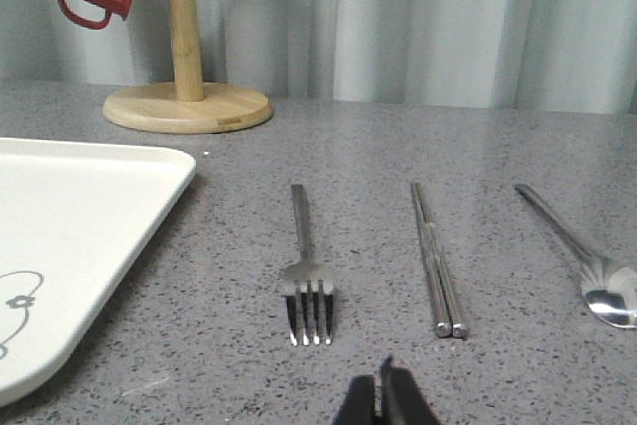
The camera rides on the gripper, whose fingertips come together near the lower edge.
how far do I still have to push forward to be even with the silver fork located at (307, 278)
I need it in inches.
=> 6.7 inches
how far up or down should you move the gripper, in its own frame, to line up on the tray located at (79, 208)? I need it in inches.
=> Down 1.1 inches
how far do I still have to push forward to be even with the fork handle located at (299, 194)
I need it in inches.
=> 11.2 inches
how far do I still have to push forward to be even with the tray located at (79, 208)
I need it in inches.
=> 9.5 inches
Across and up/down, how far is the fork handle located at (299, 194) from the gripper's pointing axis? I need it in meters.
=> Left 0.054 meters; down 0.029 meters
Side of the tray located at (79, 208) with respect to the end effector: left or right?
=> Left
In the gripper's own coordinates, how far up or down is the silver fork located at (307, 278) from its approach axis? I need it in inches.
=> Down 1.6 inches
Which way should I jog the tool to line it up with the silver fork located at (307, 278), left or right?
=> Left
